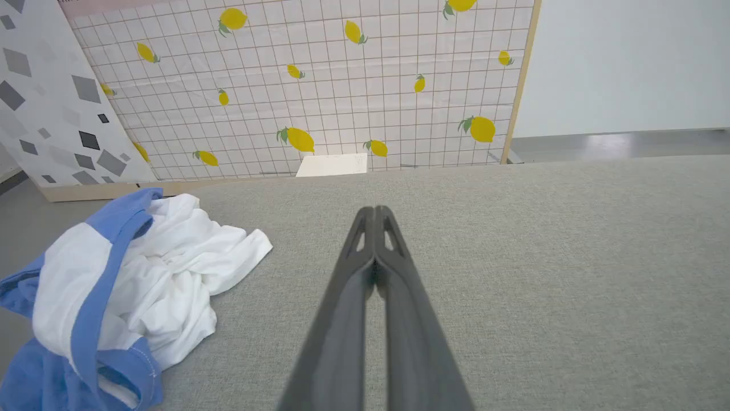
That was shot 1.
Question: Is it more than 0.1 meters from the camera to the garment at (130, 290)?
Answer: yes

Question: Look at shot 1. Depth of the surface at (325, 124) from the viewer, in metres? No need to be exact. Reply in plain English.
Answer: 0.90 meters, roughly.

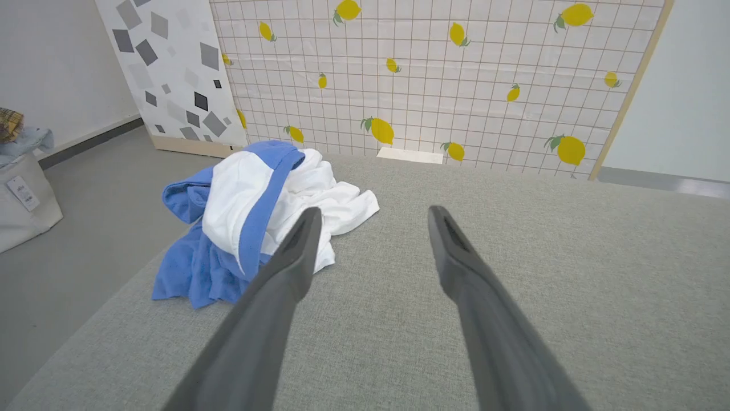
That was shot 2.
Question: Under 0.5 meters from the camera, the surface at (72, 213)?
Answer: no

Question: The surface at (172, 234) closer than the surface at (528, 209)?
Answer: no

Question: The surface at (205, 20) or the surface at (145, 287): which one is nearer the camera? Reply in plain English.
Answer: The surface at (145, 287) is nearer the lens.

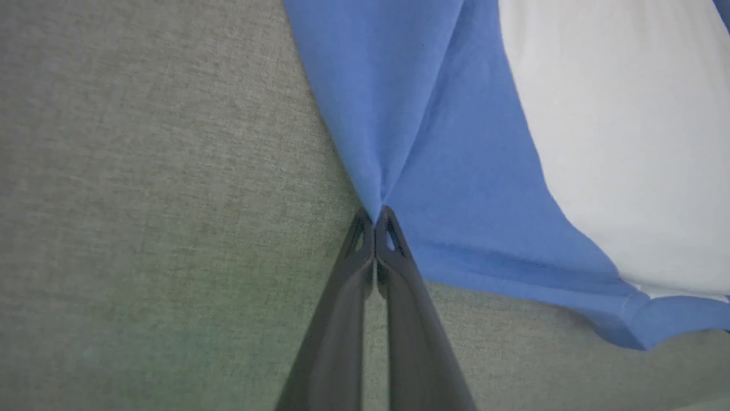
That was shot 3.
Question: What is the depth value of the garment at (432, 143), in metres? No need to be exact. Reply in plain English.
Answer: About 0.13 meters from the camera.

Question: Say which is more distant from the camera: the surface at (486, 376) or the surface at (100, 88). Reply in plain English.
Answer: Looks like the surface at (486, 376).

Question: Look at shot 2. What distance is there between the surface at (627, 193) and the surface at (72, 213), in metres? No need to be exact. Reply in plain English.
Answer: roughly 1.56 meters

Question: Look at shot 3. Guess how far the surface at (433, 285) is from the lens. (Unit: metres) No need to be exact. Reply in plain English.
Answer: Estimated at 0.14 meters.

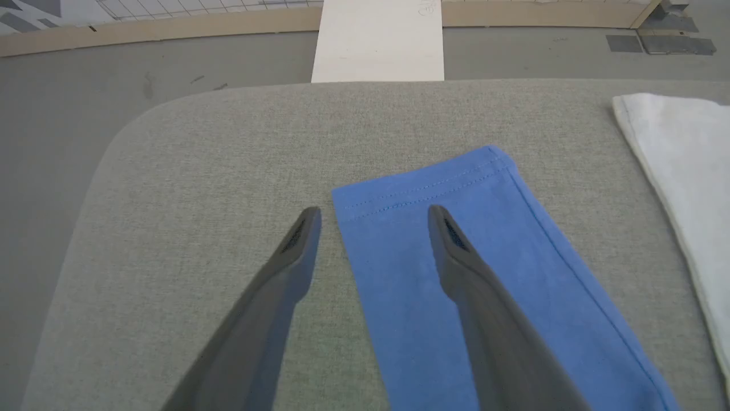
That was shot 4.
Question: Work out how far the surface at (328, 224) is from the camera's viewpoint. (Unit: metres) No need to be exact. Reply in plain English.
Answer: About 0.16 meters from the camera.

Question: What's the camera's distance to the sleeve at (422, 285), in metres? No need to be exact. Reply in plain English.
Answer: The depth is 0.14 meters.

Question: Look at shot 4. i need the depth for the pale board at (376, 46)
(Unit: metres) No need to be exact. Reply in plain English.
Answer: About 0.48 meters.

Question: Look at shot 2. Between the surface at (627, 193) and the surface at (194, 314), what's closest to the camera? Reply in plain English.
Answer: The closer one is the surface at (194, 314).

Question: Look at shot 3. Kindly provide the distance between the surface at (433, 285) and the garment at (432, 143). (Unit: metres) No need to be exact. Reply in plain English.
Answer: It comes to 0.07 meters.

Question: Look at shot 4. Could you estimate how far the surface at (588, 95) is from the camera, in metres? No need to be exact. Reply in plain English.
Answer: Approximately 0.18 meters.

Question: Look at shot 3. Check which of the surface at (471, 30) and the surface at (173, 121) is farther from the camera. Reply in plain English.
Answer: I'd go with the surface at (471, 30).

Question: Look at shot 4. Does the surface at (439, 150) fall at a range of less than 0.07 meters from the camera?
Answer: no

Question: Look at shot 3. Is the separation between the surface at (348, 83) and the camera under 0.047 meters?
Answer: no

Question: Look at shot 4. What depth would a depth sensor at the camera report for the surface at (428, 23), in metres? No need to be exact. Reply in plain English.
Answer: Roughly 0.48 meters from the viewpoint.

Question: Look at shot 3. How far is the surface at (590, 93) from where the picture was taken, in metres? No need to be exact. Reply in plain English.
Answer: Approximately 0.16 meters.

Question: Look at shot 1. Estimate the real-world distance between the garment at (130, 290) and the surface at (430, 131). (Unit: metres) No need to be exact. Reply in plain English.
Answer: Roughly 0.85 meters.

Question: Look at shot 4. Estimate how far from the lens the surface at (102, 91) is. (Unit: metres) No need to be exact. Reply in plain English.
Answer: Looks like 0.73 meters.

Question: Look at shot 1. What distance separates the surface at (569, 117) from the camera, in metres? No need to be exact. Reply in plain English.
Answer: It's 1.05 meters away.

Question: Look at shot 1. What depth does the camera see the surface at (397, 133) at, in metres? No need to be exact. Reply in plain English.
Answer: That's 0.91 meters.

